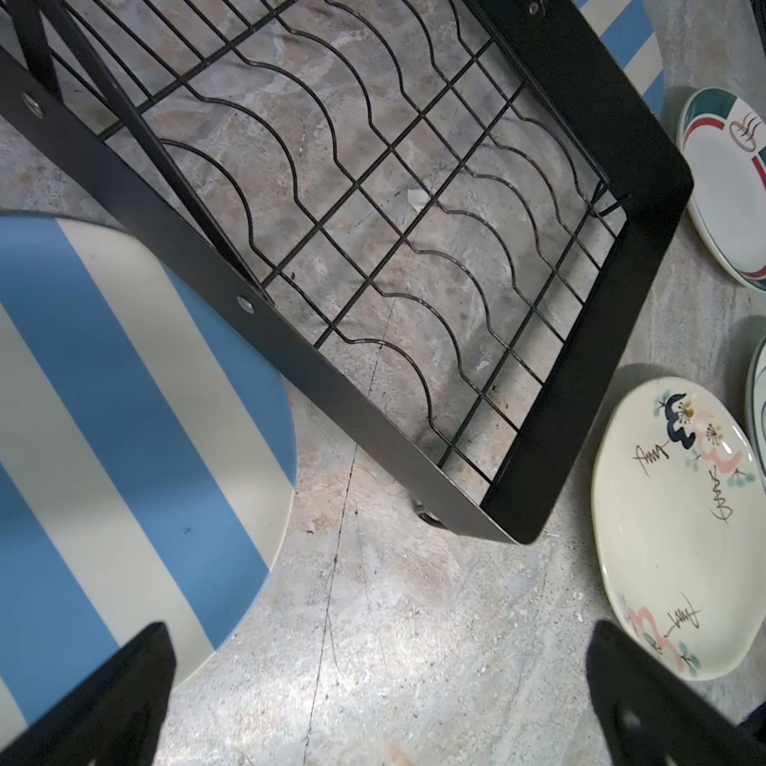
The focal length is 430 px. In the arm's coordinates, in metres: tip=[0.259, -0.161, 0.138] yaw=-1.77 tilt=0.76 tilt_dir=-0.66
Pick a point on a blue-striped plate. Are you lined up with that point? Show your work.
Blue-striped plate: pixel (37, 445)
Where the gripper would land, going straight down: (277, 560)
Error right in the image ≈ -0.099 m
Error up in the image ≈ 0.048 m
Image right, in the arm's axes = (cos(yaw), sin(yaw)) = (cos(-1.77), sin(-1.77)) = (-0.198, -0.980)
Image up, in the arm's axes = (-sin(yaw), cos(yaw)) = (0.980, -0.198)
Move = error right × image right + error up × image up = -0.099 × (-0.198, -0.980) + 0.048 × (0.980, -0.198) = (0.067, 0.088) m
New position = tip + move = (0.259, -0.161) + (0.067, 0.088) = (0.326, -0.073) m
Distance to move = √(0.067² + 0.088²) = 0.111 m
Lined up (within 0.02 m)? 0.111 ≥ 0.02, so no
